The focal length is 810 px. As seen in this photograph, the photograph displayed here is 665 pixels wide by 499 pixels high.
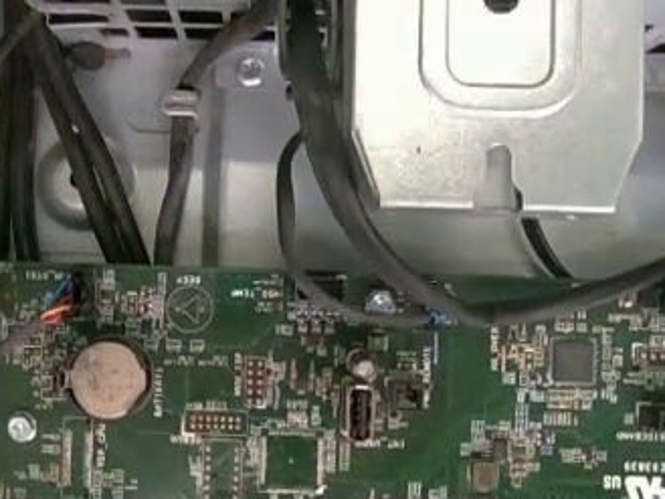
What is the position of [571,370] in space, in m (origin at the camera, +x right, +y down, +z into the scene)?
(0.063, 0.032, 0.218)

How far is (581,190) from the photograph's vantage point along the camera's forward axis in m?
0.14

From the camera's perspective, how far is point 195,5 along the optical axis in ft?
0.63

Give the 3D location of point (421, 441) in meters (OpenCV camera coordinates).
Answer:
(0.023, 0.051, 0.214)

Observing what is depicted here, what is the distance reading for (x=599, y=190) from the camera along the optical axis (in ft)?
0.45

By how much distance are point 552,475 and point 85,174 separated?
0.15 meters

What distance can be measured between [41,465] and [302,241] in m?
0.09

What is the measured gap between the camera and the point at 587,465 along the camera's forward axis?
21.7 centimetres

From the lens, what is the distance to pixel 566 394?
0.714 feet

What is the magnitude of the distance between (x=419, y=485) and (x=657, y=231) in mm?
99

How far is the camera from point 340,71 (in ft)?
0.47

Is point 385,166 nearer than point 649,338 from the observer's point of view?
Yes

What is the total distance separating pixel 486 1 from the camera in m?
0.14

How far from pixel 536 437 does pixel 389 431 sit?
0.04 meters

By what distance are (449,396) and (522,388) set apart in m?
0.02

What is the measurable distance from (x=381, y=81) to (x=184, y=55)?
11.0cm

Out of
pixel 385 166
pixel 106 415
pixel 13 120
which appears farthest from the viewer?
pixel 13 120

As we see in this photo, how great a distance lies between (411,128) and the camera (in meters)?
0.13

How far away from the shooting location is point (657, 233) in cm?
23.5

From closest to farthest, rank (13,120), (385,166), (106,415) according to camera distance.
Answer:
(385,166) < (106,415) < (13,120)

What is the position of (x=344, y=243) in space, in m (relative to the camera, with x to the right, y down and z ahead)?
(0.003, -0.002, 0.226)

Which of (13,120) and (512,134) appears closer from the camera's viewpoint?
(512,134)

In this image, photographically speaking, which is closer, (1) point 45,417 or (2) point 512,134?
(2) point 512,134
